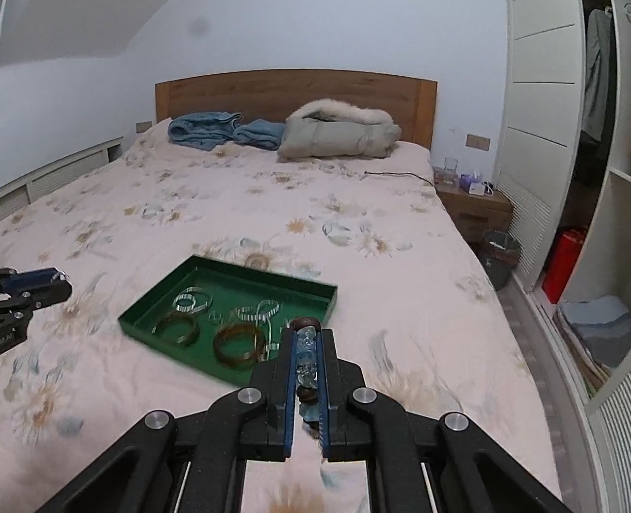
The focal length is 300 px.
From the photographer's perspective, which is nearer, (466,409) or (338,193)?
(466,409)

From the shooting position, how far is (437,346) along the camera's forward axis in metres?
0.41

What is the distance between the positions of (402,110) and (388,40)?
452 millimetres

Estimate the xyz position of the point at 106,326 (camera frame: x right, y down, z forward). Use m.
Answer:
(-0.349, 0.117, 0.403)

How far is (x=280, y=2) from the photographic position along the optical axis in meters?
1.34

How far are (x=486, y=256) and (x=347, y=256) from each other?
1.13m

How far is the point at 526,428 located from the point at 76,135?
2.55 m

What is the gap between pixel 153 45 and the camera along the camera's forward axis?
1.54 m

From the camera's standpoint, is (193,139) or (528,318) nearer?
(528,318)

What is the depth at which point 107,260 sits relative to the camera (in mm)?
574

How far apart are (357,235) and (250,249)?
0.26 m

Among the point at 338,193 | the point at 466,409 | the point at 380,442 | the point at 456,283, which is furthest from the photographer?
the point at 338,193

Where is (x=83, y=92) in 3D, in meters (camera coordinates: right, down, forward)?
(-1.648, -1.187, 1.414)

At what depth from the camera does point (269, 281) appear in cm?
53.0

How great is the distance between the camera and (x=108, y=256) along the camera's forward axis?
1.939 ft

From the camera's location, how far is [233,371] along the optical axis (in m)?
0.33

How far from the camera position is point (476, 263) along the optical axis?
2.092 ft

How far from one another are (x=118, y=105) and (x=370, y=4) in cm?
200.3

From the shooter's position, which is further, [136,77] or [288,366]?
[136,77]

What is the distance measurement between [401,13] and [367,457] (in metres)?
1.97

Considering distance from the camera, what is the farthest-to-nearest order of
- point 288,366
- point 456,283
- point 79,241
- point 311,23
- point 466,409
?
point 311,23, point 79,241, point 456,283, point 466,409, point 288,366

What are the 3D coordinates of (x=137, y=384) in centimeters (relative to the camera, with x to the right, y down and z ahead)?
(-23.9, 17.2, 32.5)

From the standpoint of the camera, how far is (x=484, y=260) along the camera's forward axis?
4.672ft
